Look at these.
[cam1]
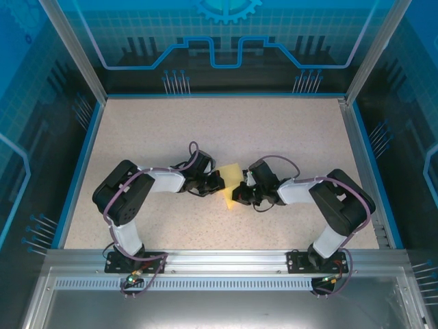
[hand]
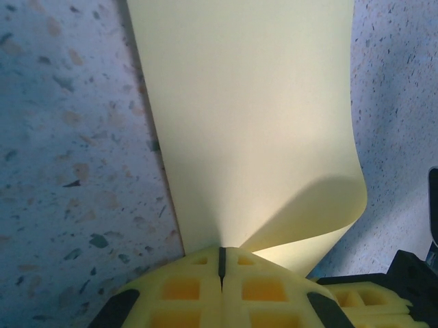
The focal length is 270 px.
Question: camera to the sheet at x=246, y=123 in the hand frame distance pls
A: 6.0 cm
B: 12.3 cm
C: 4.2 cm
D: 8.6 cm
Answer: D

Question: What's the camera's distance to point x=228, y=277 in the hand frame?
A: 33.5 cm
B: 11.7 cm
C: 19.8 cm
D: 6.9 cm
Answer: D

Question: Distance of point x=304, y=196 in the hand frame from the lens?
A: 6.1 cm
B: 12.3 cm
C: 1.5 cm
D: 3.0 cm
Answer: B

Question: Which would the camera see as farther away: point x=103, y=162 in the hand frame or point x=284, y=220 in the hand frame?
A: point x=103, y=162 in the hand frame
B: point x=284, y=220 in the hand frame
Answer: B

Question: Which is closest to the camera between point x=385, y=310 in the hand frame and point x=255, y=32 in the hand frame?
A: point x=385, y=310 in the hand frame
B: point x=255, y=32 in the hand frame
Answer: B

